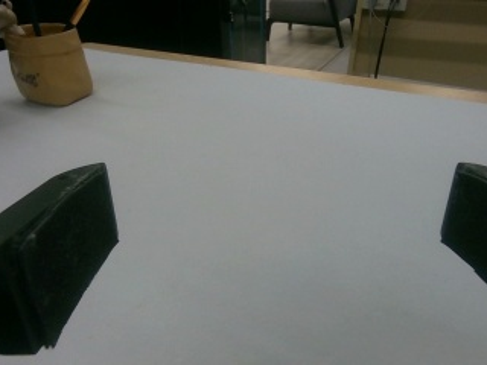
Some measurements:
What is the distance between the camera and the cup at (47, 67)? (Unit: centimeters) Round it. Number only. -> 36
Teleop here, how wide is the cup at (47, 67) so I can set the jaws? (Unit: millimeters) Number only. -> 82
